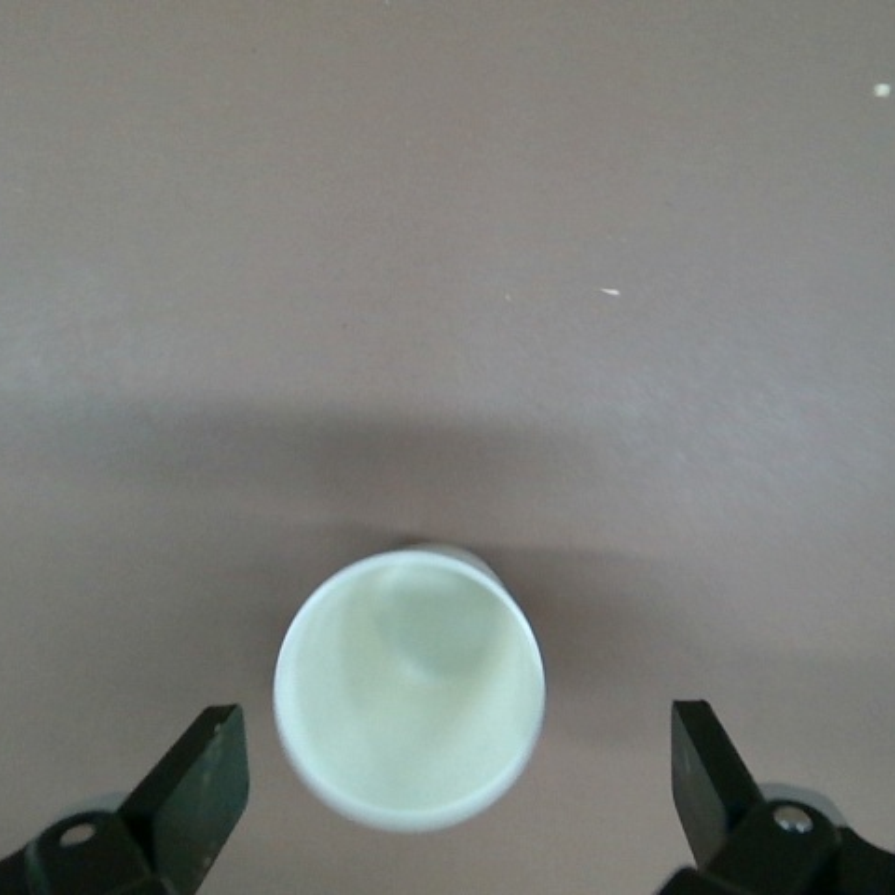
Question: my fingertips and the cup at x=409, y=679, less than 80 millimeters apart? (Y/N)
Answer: N

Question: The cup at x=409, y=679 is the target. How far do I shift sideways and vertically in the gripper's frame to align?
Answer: left: 26 millimeters and down: 42 millimeters

